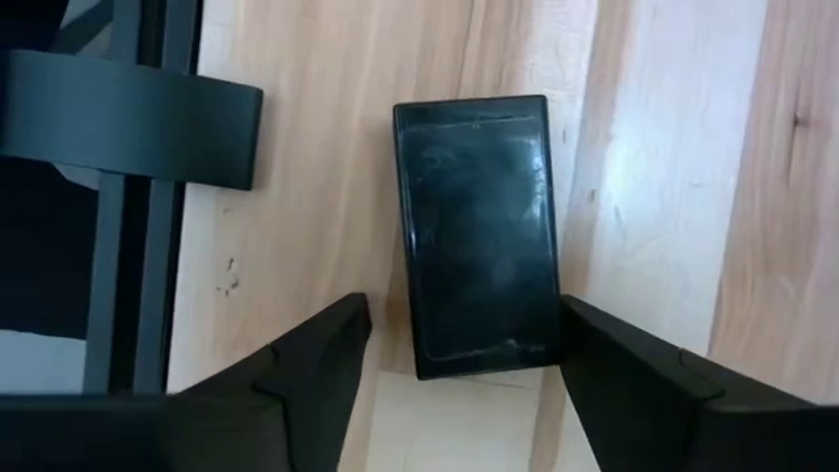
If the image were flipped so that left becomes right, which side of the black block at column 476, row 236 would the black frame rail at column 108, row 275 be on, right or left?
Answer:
right
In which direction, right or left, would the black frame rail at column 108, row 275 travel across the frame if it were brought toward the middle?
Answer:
right
